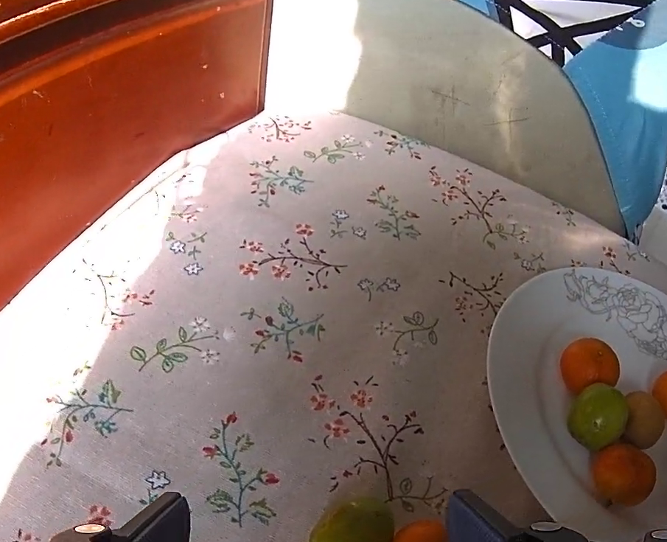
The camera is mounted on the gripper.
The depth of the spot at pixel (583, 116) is 345 millimetres.
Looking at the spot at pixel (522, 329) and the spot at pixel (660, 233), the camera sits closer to the spot at pixel (522, 329).
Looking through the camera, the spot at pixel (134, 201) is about 333 millimetres away.
